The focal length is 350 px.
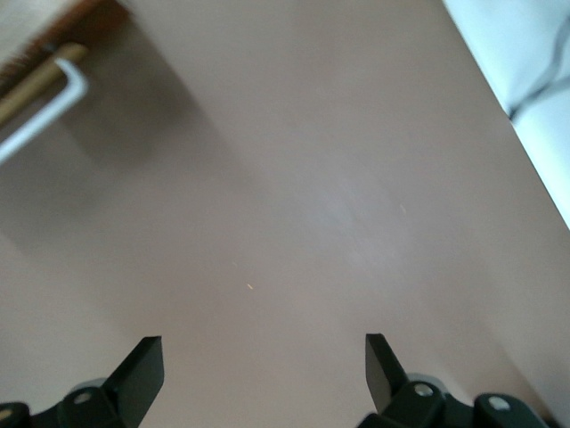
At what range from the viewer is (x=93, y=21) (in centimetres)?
39.9

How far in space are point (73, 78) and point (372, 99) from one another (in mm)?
381

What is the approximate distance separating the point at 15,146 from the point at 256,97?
0.961 feet

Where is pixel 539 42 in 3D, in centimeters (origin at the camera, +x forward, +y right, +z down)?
(50.3, 37.1, -25.5)

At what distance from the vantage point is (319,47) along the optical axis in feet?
1.598

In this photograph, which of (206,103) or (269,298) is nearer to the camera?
(206,103)

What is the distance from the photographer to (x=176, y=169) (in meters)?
0.509

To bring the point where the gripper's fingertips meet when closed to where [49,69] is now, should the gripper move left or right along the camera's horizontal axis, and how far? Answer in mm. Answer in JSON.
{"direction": "left", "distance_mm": 255}

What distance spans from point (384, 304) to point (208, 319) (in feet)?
0.969

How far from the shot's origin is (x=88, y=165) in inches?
19.61

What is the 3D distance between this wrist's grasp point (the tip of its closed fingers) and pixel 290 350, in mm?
461

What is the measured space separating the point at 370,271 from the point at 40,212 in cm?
51.7

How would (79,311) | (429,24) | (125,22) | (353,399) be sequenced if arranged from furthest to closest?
(353,399) > (79,311) > (429,24) > (125,22)

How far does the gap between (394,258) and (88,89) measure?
52.3cm

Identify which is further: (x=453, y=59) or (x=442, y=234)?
(x=442, y=234)

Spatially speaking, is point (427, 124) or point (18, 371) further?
point (18, 371)

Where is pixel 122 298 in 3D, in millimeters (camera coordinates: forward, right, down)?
(546, -263, 132)

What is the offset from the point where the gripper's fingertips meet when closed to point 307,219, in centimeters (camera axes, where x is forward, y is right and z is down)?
(37.9, 4.3, -5.3)

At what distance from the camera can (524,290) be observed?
59.9 centimetres

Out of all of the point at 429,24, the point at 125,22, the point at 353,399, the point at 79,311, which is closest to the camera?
the point at 125,22

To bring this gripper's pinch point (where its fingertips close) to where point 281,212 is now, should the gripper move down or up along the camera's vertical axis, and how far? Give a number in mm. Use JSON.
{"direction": "up", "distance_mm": 64}

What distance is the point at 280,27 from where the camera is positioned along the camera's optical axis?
47.7cm

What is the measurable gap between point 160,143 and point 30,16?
0.637 feet

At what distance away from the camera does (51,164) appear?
19.44 inches

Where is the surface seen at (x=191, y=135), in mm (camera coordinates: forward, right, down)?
(501, -140, -115)

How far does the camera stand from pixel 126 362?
0.408 feet

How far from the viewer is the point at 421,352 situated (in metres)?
0.612
